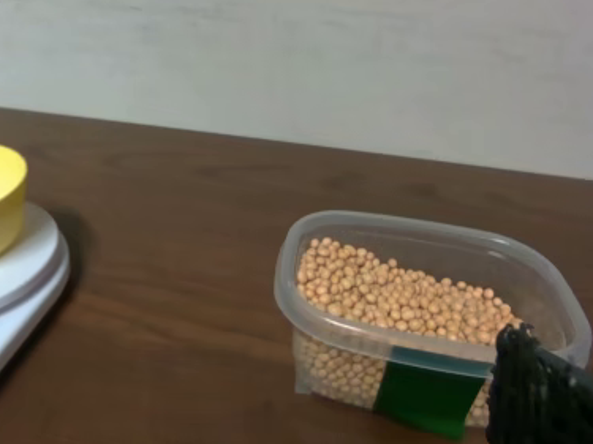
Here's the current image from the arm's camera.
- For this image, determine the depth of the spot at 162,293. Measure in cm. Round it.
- 37 centimeters.
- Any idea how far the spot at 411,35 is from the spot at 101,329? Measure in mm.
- 425 millimeters.
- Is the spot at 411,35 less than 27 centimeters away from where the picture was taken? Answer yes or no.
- No.
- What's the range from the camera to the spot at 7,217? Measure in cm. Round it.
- 30 centimeters.
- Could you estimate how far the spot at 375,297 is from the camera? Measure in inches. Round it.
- 12 inches.
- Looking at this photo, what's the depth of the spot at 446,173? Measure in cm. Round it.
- 58 centimeters.
